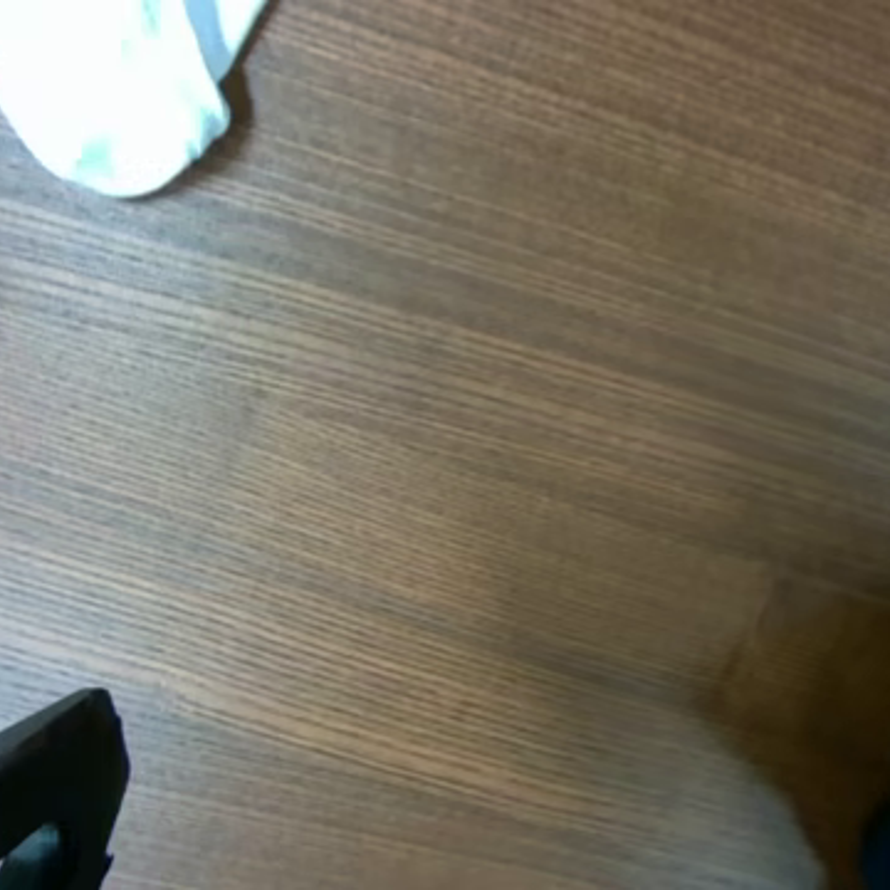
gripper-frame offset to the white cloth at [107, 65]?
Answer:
0.101 m to the left, then 0.070 m up, then 0.146 m forward.
